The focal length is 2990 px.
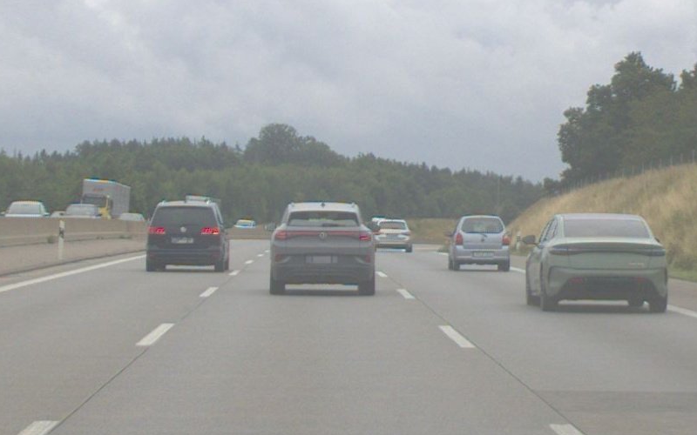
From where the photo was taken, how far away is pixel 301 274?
163 ft

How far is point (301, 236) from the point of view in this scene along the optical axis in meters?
49.8

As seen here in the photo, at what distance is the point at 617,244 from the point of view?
42288 mm

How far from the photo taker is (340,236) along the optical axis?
1949 inches

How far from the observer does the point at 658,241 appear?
42.3 m
